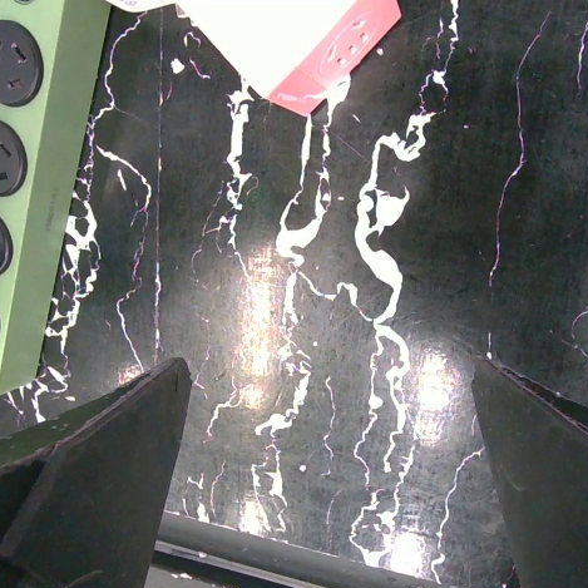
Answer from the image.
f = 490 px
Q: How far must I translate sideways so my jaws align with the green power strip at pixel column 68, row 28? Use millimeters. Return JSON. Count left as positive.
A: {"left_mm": 119}
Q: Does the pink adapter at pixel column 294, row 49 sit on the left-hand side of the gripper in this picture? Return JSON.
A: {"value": true}
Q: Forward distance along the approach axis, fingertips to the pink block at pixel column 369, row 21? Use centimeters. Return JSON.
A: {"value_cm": 12.0}
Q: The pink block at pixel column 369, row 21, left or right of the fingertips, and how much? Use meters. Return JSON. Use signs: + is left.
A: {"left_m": -0.015}
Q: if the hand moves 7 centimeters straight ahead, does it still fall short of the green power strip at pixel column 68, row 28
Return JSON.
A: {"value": true}
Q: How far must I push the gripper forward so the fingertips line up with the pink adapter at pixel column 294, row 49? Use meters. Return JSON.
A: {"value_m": 0.094}
